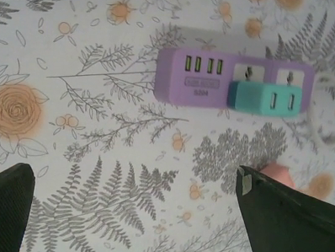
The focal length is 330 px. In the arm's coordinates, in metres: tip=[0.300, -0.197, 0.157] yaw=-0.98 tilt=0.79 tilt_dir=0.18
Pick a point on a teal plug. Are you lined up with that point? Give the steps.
Teal plug: at (268, 100)
Where the gripper would land, going straight down: (72, 126)
Offset right in the picture ≈ 0.138 m
Offset up in the picture ≈ 0.024 m
Picture right, in the arm's axes = (cos(yaw), sin(yaw)) = (cos(-0.98), sin(-0.98)) = (0.557, -0.830)
Picture up, in the arm's axes = (-sin(yaw), cos(yaw)) = (0.830, 0.557)
Move = offset right × picture right + offset up × picture up = 0.138 × (0.557, -0.830) + 0.024 × (0.830, 0.557) = (0.097, -0.101) m
Target = tip + move = (0.300, -0.197) + (0.097, -0.101) = (0.397, -0.298) m
Length of the move = √(0.097² + (-0.101)²) = 0.140 m
Lined up (within 0.02 m)? 0.140 ≥ 0.02, so no
